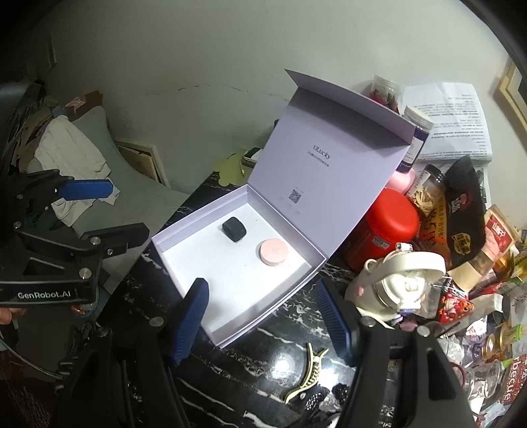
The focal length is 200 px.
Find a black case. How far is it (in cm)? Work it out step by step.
Position in the image: (234, 229)
Endpoints: (225, 221), (242, 237)
Apparent span = √((242 − 225)² + (237 − 221)²) = 23 px
Real span ≈ 4.5 cm
Depth = focal length × real span ÷ apparent span = 200 × 4.5 ÷ 23 = 39.1 cm
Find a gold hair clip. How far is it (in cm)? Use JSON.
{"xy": [316, 368], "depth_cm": 25.4}
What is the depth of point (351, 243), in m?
0.35
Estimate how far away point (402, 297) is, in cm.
19.5
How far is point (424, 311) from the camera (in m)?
0.27
